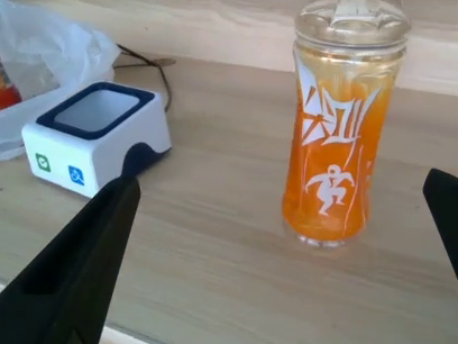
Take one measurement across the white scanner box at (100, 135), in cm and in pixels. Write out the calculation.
True size ≈ 14.8 cm
Edge pixels: (31, 170), (163, 105)
Size in the image = √((163 − 31)² + (170 − 105)²) = 147 px
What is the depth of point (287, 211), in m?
0.297
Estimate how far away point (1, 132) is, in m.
0.414
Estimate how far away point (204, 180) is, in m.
0.388
